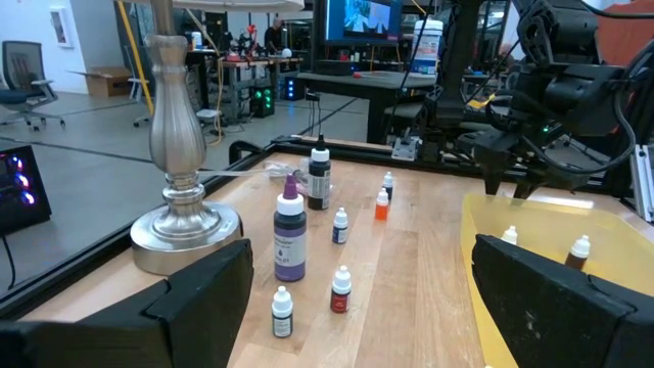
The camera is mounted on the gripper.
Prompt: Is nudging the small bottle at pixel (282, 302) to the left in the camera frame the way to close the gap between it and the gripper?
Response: no

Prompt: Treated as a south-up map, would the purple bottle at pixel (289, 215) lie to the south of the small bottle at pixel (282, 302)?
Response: yes

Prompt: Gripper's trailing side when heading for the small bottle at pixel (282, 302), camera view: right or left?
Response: right

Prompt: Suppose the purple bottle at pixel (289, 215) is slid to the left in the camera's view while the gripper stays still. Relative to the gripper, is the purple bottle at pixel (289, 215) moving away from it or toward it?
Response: away from it

